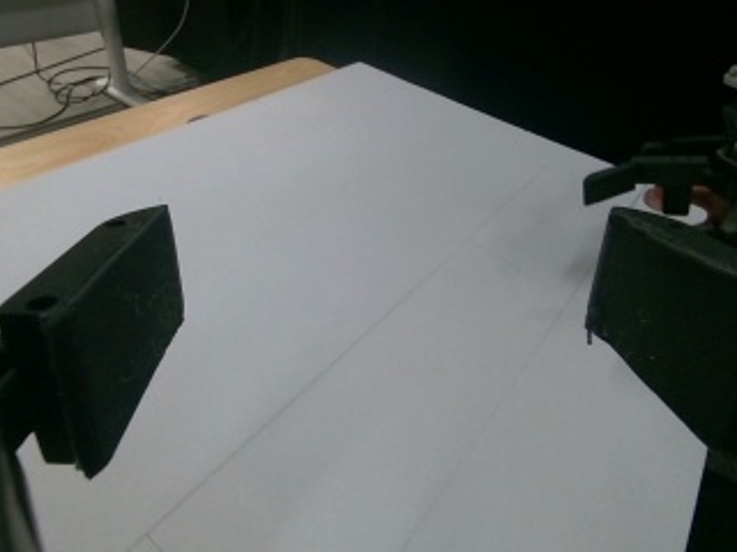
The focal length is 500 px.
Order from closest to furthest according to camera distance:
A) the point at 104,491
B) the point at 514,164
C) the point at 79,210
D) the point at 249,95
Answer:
the point at 104,491 → the point at 79,210 → the point at 514,164 → the point at 249,95

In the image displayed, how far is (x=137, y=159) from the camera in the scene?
1.429ft

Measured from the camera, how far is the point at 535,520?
0.251 meters

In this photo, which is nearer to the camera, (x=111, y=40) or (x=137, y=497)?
(x=137, y=497)

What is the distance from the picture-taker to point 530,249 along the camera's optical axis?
1.391ft

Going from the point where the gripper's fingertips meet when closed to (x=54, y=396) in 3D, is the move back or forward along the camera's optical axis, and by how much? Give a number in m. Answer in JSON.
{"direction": "back", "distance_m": 0.042}

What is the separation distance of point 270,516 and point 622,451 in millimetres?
200

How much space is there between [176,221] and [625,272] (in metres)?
0.352

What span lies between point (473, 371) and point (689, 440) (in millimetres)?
132

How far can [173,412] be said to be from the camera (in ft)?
0.863

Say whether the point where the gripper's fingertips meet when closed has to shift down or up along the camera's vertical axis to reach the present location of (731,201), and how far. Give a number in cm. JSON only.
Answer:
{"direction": "up", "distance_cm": 4.8}

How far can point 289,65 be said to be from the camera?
70.6 cm

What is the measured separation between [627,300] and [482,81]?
130.8 cm

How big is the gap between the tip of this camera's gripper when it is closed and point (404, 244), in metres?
0.296

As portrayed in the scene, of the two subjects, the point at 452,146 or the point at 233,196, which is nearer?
the point at 233,196

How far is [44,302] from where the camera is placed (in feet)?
0.216

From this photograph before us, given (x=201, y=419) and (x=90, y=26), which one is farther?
(x=90, y=26)

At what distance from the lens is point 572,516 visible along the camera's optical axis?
0.838 feet

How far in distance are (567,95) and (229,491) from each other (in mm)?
1156

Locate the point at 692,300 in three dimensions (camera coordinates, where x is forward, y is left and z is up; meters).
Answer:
(0.077, -0.049, -0.004)

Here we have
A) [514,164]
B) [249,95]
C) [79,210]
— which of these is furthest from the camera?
[249,95]

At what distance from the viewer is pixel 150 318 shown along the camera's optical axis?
3.37 inches

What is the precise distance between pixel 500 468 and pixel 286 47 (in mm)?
1612

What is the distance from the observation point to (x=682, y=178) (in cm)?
37.4

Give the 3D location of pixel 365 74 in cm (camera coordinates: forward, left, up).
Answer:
(67.1, 0.5, 27.1)

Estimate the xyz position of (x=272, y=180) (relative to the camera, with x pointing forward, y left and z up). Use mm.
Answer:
(443, 85, 85)

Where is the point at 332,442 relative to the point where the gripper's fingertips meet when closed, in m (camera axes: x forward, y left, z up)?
(0.157, 0.021, -0.093)
